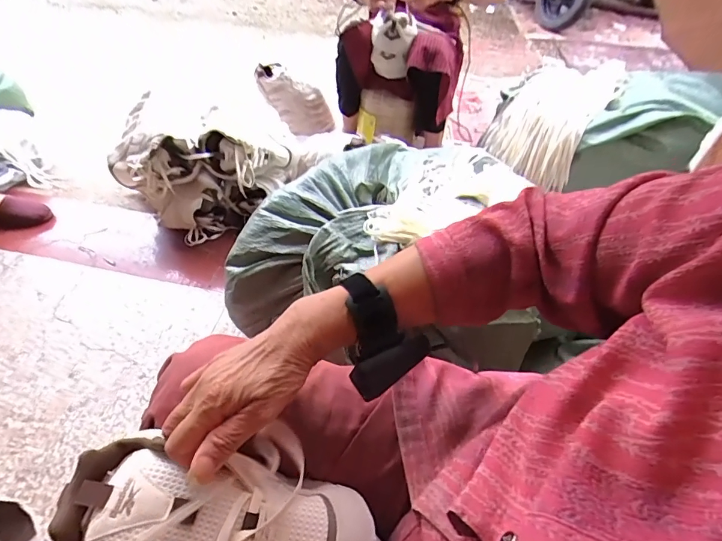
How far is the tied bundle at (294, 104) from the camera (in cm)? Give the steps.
Opposite edges: (267, 64), (322, 133)
Real span ≈ 33.2 cm
Span in pixels = √((322 − 267)² + (133 − 64)²) = 88 px
Focal length ≈ 420 px
Distance = focal length × real span / span in pixels = 420 × 33.2 / 88 = 158.5 cm
